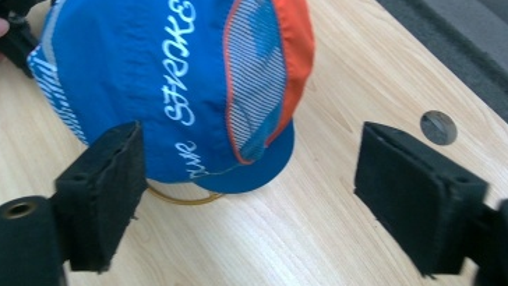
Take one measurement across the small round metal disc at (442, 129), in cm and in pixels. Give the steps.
True size ≈ 5.0 cm
Opposite edges: (420, 119), (455, 136)
Apparent size = √((455 − 420)² + (136 − 119)²) = 39 px
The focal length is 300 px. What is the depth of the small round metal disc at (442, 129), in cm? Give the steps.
Depth = focal length × true size / apparent size = 300 × 5.0 / 39 = 38.5 cm
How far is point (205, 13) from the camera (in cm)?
13.9
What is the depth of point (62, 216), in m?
0.064
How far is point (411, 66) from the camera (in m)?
0.432
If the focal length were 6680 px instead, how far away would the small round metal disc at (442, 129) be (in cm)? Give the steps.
Depth = focal length × true size / apparent size = 6680 × 5.0 / 39 = 856.4 cm
